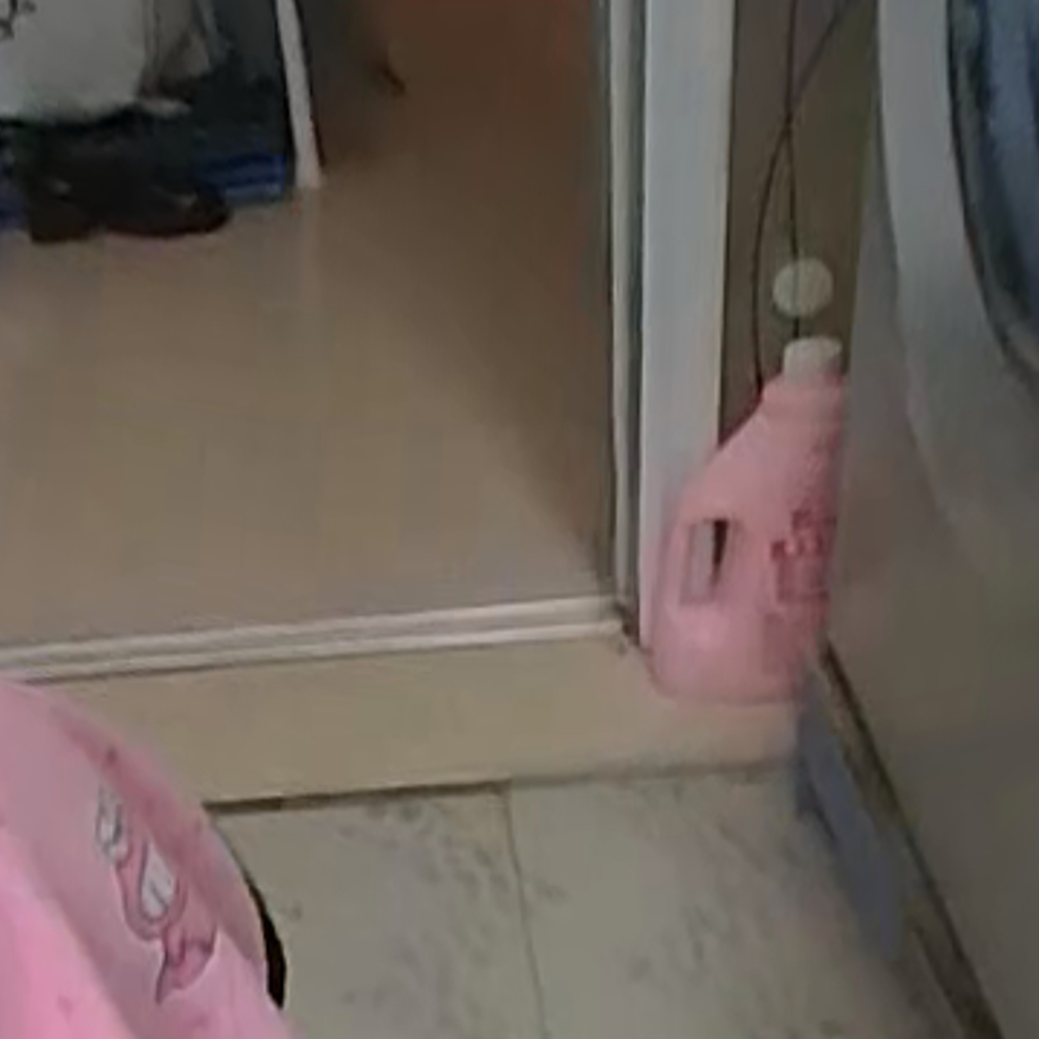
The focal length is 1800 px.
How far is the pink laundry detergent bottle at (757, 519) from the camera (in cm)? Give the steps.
Endpoints: (790, 342), (746, 703)
Real size ≈ 24.8 cm
Size in pixels = √((790 - 746)² + (703 - 342)²) = 364 px
Distance from the camera = focal length × real size / size in pixels = 1800 × 24.8 / 364 = 122.6 cm
